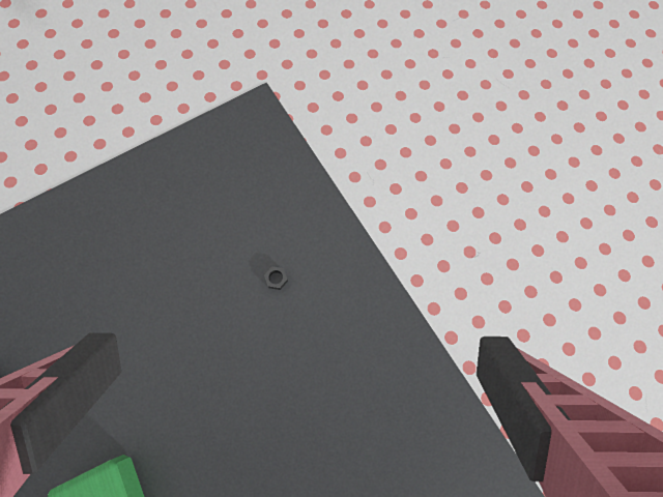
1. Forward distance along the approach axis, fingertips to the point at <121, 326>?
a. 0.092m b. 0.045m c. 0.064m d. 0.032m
a
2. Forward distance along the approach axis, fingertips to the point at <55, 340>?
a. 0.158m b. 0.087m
b
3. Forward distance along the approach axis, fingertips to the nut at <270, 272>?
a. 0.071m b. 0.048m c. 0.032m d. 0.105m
d
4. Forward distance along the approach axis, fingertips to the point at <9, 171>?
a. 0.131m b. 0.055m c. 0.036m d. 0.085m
a
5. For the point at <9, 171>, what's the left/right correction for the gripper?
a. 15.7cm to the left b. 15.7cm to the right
a
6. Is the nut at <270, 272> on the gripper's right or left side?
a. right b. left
b
